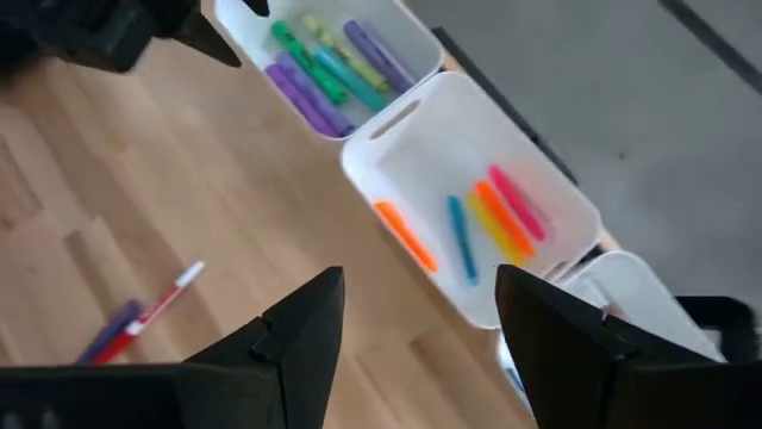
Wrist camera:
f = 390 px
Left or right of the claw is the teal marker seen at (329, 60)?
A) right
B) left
B
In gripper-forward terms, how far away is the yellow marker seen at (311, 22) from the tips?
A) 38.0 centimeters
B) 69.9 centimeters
A
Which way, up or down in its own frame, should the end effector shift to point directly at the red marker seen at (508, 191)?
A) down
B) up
A
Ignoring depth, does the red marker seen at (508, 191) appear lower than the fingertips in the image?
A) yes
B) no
B
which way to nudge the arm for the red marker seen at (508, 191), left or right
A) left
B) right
B
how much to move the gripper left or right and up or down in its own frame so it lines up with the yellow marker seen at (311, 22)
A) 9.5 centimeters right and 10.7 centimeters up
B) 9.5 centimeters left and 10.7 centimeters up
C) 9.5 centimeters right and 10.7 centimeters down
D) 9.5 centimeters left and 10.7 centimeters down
B
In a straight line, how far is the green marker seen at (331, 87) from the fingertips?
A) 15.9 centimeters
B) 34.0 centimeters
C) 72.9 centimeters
B
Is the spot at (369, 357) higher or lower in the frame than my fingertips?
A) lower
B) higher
A
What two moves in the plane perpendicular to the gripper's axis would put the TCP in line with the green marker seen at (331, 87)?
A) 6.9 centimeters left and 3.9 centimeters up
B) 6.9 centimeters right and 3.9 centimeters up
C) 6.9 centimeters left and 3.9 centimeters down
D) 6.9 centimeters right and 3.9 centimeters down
A
